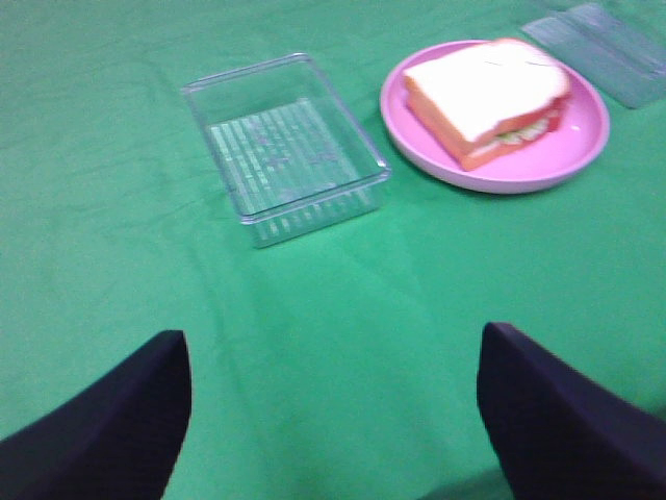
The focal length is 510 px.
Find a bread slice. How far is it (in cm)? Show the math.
Location: (489, 98)
Edge pixels: (424, 125), (560, 67)
Apparent size = √((560 − 424)² + (125 − 67)²) = 148 px
Actual size ≈ 14.0 cm
Depth = focal length × actual size ÷ apparent size = 510 × 14.0 ÷ 148 = 48.2 cm
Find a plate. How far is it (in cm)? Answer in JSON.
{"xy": [544, 164], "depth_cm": 48.4}
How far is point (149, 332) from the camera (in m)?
0.39
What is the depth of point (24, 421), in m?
0.36
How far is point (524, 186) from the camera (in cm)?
44.5
